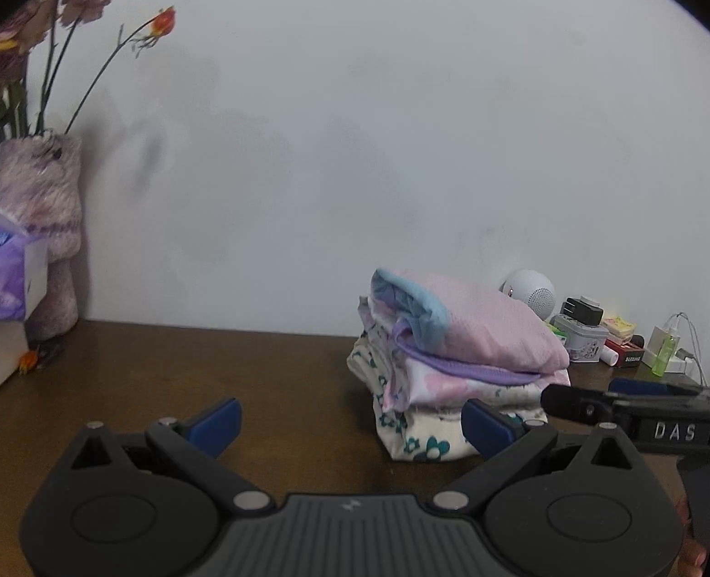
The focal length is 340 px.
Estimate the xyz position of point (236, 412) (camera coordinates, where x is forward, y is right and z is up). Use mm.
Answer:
(127, -49, -50)

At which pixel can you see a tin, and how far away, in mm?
[581, 342], 464 mm

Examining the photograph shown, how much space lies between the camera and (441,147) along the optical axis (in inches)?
16.30

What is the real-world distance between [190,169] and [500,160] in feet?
1.36

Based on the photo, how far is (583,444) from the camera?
7.3cm

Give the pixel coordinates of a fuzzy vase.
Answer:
[43, 229]

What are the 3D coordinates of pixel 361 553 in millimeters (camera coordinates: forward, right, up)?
(42, 1, -43)

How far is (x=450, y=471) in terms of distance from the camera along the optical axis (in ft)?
0.72

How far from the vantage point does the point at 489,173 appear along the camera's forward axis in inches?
17.16

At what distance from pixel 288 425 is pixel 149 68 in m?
0.45

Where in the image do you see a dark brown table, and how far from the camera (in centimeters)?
(193, 370), 30.0 centimeters

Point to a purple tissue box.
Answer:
(9, 274)

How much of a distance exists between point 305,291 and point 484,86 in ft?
1.27

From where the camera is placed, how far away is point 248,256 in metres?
0.40

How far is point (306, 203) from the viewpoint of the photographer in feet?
1.32

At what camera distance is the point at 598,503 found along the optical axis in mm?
45

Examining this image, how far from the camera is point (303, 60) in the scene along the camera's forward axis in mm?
350

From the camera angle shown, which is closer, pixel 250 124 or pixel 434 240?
pixel 250 124

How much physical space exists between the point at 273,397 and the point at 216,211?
0.23 metres

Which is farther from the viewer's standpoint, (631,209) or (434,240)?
(631,209)

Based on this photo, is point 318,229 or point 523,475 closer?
point 523,475
